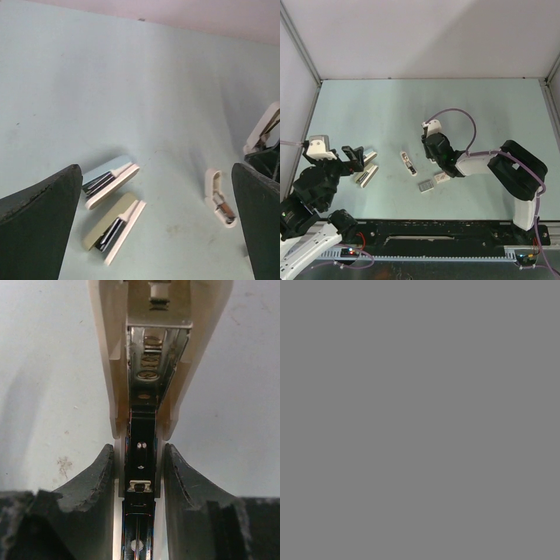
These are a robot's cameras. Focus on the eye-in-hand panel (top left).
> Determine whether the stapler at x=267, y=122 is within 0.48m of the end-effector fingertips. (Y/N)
Y
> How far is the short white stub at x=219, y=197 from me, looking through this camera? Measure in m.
0.431
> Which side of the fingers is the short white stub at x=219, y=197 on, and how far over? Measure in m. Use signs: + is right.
+0.103
